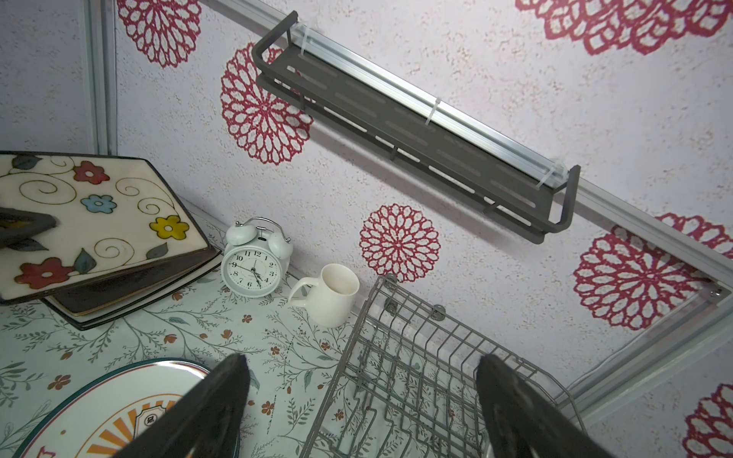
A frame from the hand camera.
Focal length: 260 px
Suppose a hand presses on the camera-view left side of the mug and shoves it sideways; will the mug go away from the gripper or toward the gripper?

Toward the gripper

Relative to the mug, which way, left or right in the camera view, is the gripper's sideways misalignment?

Right

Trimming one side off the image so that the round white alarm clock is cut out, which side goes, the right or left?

Left

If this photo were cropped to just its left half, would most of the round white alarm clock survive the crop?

Yes

